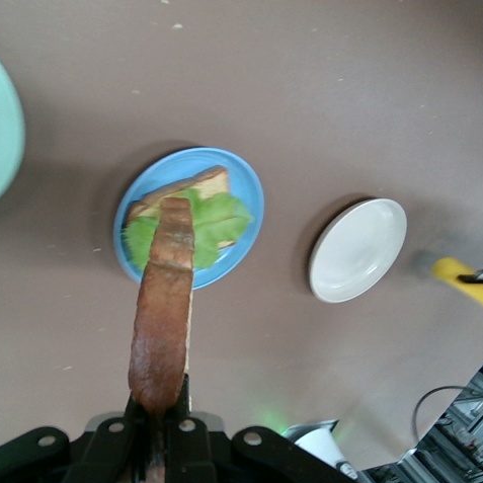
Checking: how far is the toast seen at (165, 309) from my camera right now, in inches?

Looks like 5.2 inches.

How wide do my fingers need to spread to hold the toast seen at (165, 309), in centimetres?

My estimate is 1.8 centimetres.

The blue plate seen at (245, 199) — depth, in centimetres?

It's roughly 52.4 centimetres from the lens.

